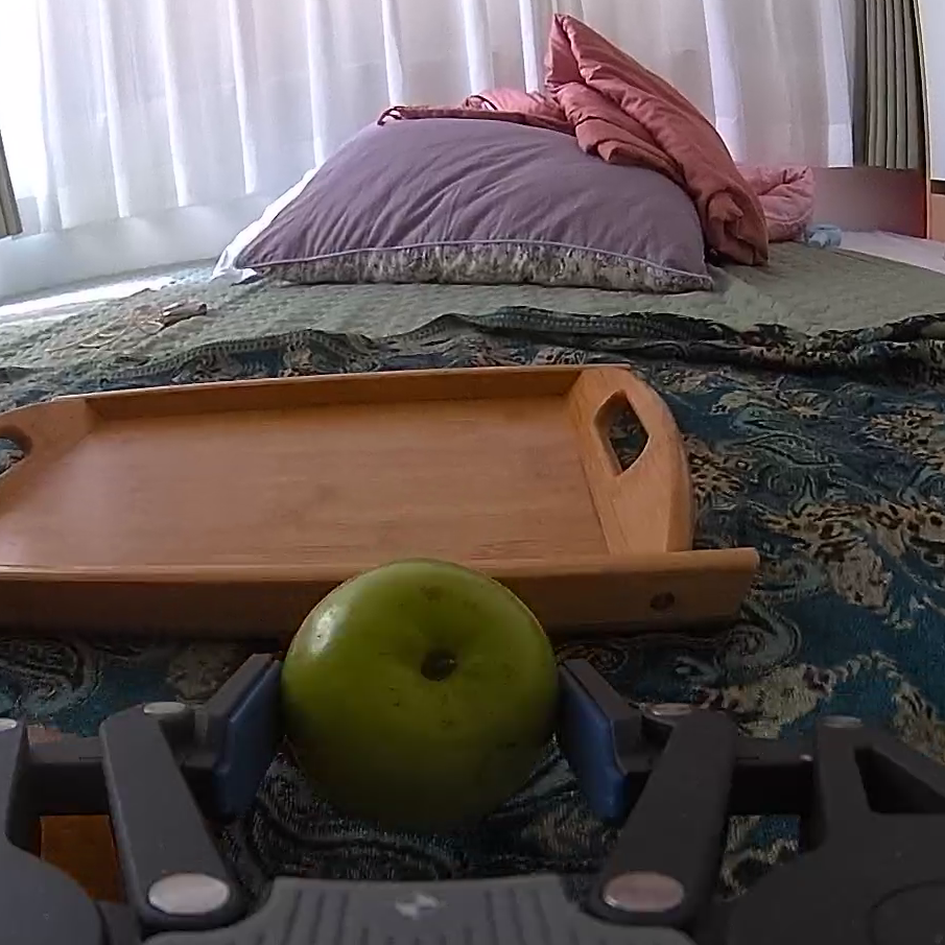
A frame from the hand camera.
[INFO] the smooth green apple at (420, 690) - width: 45 mm
[INFO] depth to the smooth green apple at (420, 690): 116 mm
